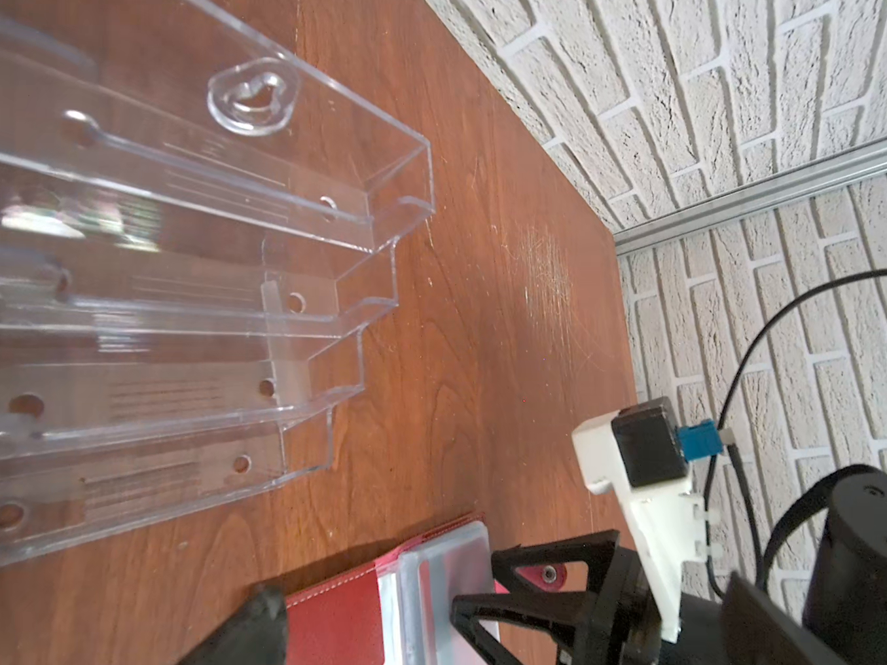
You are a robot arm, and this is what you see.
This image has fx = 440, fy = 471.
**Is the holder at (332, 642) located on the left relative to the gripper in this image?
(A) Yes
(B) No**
A

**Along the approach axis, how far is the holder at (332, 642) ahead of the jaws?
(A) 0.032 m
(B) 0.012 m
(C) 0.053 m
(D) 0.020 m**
C

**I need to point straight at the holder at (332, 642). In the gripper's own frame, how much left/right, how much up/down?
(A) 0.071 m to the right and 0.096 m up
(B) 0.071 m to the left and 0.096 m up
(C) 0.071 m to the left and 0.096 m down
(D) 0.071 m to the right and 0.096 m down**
C

